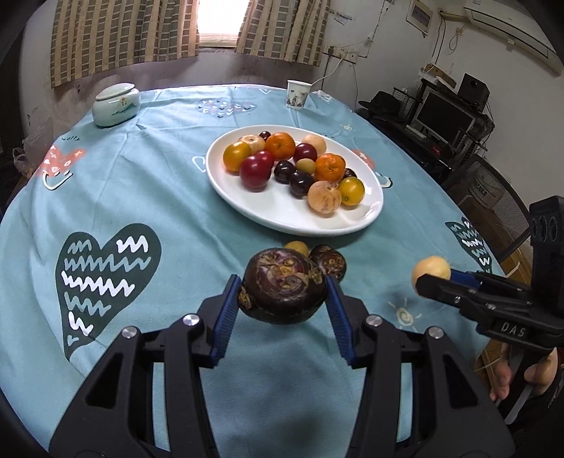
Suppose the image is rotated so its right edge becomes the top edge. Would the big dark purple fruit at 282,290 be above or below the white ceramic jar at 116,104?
Above.
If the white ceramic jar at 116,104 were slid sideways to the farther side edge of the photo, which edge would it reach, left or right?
Right.
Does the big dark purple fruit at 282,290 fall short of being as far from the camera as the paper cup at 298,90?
Yes.
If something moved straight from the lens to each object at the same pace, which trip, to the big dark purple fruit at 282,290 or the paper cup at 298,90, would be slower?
The paper cup.
